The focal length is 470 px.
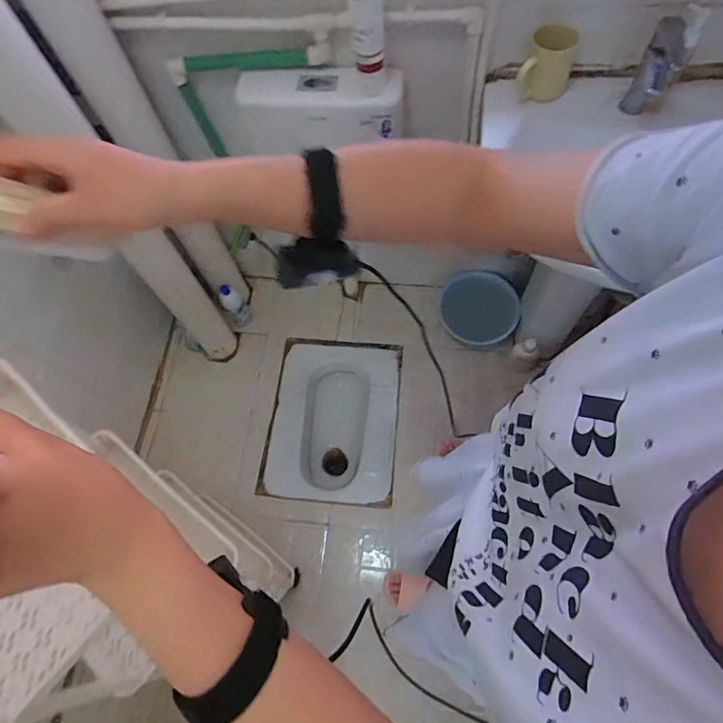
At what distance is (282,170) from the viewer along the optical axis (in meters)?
0.343

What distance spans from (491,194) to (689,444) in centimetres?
24.1

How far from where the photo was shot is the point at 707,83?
87.8 cm

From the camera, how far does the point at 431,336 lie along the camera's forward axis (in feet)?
5.066

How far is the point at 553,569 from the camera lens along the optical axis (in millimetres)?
291

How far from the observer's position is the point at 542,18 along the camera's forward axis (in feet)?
2.779

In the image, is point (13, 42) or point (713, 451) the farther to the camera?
point (13, 42)

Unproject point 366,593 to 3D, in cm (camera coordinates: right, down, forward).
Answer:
(1.4, 65.5, 133.0)

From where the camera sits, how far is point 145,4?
85.6 cm

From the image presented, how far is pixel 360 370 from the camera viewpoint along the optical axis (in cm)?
160.1

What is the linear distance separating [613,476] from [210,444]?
1324 millimetres

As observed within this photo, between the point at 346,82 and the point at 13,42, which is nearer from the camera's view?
the point at 13,42

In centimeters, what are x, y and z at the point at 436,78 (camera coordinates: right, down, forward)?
(14.7, -55.3, 92.2)

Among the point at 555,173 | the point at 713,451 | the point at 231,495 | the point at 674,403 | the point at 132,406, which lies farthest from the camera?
the point at 231,495

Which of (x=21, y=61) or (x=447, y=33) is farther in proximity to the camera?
(x=447, y=33)

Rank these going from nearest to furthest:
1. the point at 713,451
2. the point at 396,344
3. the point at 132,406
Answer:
the point at 713,451 → the point at 132,406 → the point at 396,344

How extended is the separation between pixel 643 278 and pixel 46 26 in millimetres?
1026

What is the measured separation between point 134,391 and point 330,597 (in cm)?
77.9

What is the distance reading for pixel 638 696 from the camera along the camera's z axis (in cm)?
20.4

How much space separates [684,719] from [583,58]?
41.37 inches

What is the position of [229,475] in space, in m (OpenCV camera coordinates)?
(-0.397, 0.342, 1.416)

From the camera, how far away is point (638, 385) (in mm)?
265

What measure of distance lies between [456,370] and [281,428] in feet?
1.978
